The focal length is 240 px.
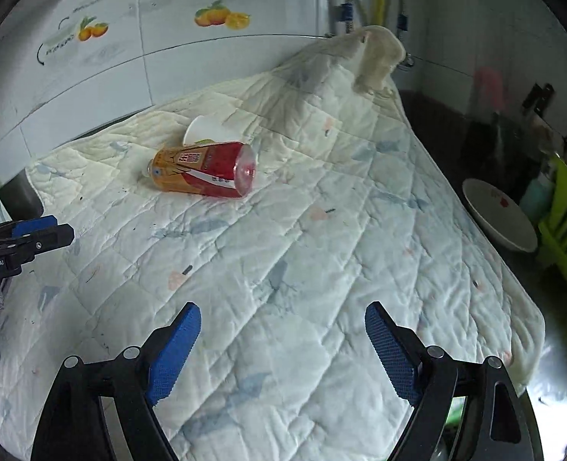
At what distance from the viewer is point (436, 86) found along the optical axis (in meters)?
0.428

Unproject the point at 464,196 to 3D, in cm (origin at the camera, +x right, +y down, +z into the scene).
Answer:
(29.5, -5.9, 29.9)

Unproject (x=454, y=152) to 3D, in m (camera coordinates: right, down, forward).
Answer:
(0.414, -0.195, 0.440)

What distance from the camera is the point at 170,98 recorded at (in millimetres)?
355

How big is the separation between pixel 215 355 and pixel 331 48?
0.439m

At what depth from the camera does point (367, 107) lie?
1.190 ft

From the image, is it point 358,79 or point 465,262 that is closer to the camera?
point 465,262

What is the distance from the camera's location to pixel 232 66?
13.90 inches

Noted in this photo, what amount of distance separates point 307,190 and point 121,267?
0.857ft

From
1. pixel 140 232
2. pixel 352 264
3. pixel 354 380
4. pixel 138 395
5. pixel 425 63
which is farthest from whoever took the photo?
pixel 425 63

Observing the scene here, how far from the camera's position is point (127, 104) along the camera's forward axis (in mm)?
326

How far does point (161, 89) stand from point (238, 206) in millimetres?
287

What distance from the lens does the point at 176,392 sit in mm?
139

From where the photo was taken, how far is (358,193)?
0.316m

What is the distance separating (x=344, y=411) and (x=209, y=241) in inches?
8.51

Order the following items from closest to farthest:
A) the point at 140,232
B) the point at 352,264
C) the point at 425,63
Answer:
the point at 352,264
the point at 140,232
the point at 425,63

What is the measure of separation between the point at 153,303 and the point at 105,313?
62 mm

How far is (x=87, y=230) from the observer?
27.2 cm

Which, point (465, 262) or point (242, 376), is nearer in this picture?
point (242, 376)

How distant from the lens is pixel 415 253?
0.785 feet

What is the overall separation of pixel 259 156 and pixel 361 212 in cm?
18.9

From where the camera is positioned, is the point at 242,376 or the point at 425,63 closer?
the point at 242,376

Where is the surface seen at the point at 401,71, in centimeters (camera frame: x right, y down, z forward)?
(29.0, -39.6, 42.9)
